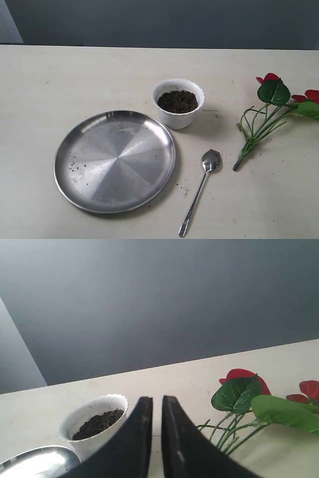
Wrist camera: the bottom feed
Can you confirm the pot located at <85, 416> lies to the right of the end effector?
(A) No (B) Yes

(A)

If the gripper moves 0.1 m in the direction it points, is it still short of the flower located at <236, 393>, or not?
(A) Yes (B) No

(A)

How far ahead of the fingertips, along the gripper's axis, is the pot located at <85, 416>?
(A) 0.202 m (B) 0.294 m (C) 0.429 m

(B)

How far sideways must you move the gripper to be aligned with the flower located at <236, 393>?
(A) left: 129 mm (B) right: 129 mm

(B)

